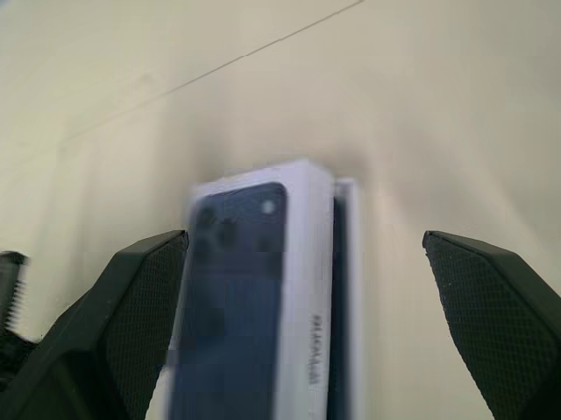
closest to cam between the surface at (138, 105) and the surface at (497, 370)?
The surface at (497, 370)
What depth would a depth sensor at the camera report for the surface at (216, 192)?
20.3 cm
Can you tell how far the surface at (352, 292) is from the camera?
17.3 cm
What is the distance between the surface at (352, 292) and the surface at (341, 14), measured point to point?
18.1 cm
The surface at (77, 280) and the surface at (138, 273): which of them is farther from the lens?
The surface at (77, 280)
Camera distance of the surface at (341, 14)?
22.9 cm
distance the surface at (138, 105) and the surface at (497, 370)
32.3 cm
